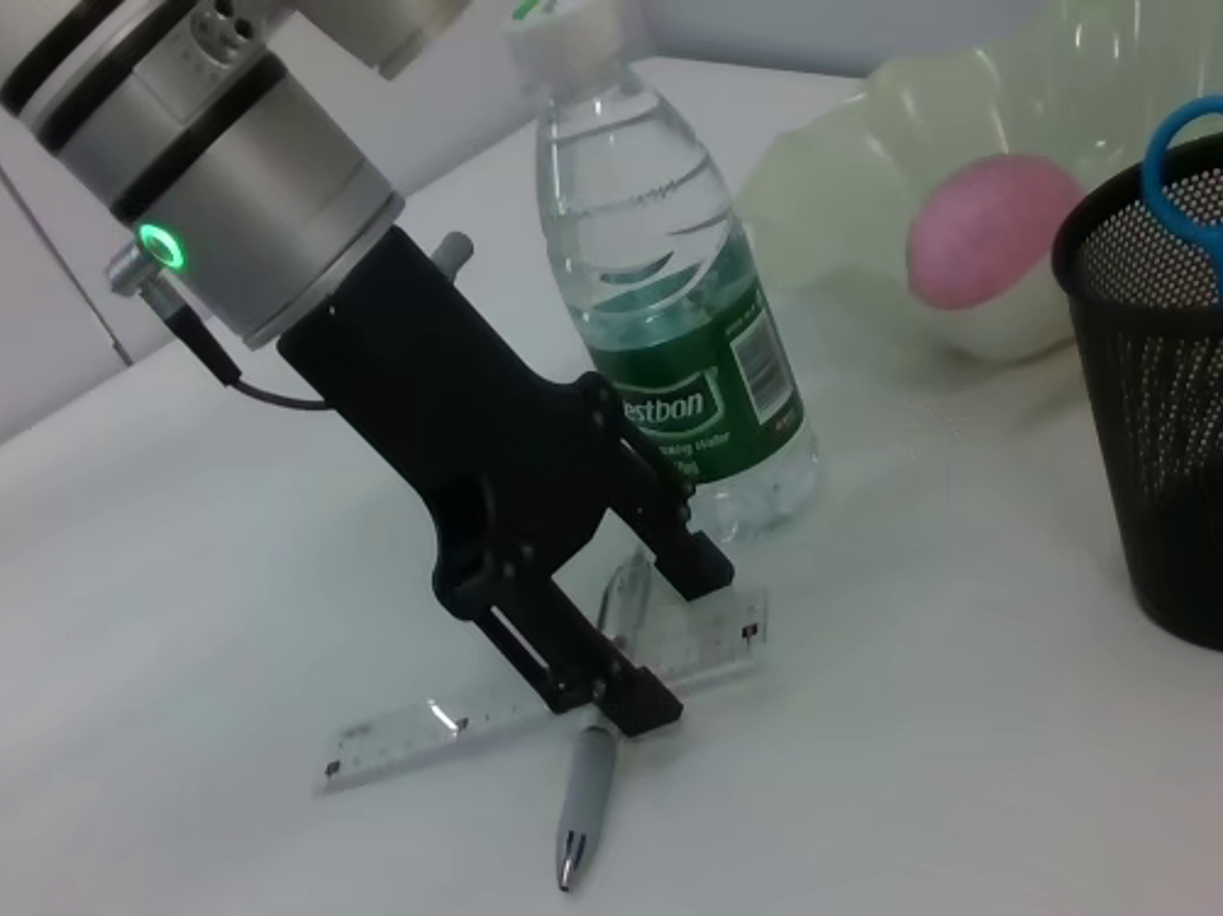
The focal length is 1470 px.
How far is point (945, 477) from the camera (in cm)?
47.8
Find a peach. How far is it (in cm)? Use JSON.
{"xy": [994, 221], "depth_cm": 48.4}
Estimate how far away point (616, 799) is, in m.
0.419
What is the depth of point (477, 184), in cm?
88.8
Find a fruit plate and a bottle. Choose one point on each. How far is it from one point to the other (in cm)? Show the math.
Fruit plate: pixel (872, 147), depth ≈ 60.4 cm
Bottle: pixel (670, 299), depth ≈ 43.9 cm
Difference across the image ≈ 13.0 cm
Depth difference = 60.4 - 43.9 = 16.5 cm
Total distance = sqrt(difference across the image^2 + depth difference^2) = sqrt(13.0^2 + 16.5^2) = 21.0 cm
